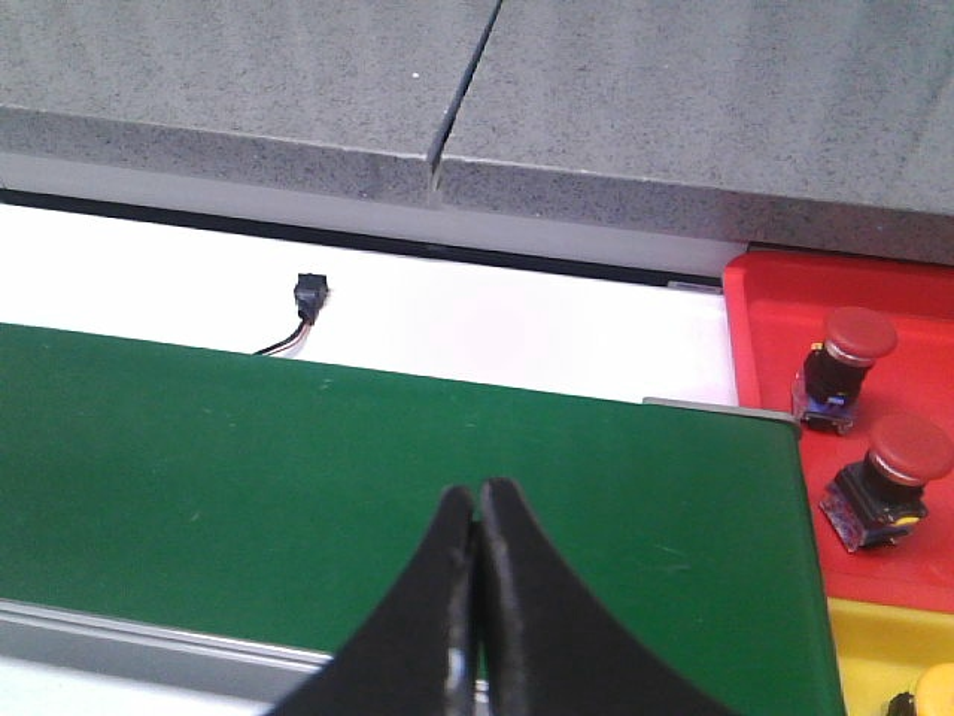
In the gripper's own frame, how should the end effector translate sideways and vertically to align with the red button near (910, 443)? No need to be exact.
20 centimetres right, 10 centimetres down.

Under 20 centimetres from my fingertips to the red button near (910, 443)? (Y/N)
N.

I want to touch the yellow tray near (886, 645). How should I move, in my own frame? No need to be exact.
19 centimetres right, 19 centimetres down, 18 centimetres forward.

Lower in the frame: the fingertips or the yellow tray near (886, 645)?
The yellow tray near (886, 645).

